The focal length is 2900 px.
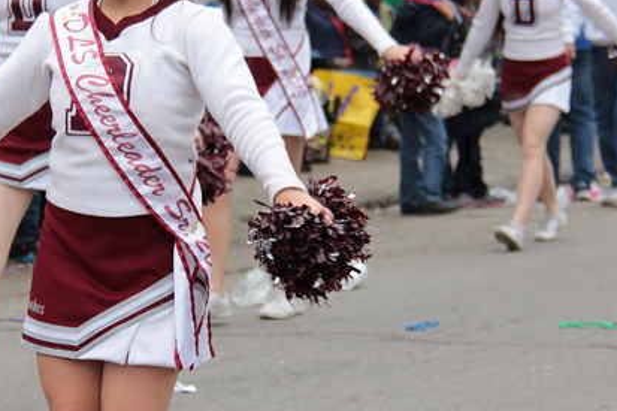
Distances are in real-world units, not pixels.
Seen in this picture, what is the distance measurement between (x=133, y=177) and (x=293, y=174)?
46 cm

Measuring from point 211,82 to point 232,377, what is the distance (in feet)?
18.5

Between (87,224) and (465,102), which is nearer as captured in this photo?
(87,224)

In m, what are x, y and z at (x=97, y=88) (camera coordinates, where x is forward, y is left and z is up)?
(6.90, 0.50, 0.28)

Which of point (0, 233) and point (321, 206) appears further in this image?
point (0, 233)

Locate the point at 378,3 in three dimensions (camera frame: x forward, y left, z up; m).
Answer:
(25.67, -0.62, 1.78)

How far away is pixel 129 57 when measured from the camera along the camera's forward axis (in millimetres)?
6953

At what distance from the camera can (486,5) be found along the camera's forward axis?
18.5 metres

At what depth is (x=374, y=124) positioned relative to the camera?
84.6 feet

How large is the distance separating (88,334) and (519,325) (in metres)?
7.69

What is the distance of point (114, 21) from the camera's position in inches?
279

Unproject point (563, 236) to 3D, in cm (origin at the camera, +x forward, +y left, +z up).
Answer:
(1934, -170, -21)

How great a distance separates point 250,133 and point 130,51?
477 millimetres

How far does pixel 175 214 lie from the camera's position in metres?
6.94

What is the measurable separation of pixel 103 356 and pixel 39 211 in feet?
37.1

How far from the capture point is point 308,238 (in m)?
6.41

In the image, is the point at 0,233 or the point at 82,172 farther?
the point at 0,233

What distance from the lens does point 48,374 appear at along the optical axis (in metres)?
6.95

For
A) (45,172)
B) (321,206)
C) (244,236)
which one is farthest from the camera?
(244,236)

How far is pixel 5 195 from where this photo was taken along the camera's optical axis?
32.7ft

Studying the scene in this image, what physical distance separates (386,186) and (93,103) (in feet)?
52.7

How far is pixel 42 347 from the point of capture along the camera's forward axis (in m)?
6.94

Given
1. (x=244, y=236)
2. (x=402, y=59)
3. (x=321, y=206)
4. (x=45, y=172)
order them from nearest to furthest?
(x=321, y=206), (x=45, y=172), (x=402, y=59), (x=244, y=236)
